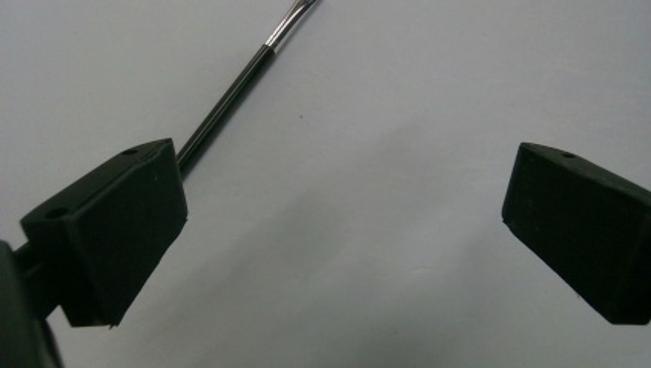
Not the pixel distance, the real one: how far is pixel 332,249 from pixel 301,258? It comes to 1.3 centimetres.
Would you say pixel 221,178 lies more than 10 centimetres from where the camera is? Yep.
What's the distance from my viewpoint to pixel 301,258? The camera is 14.0 centimetres from pixel 301,258.
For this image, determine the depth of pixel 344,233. Roughly 14.3 centimetres.
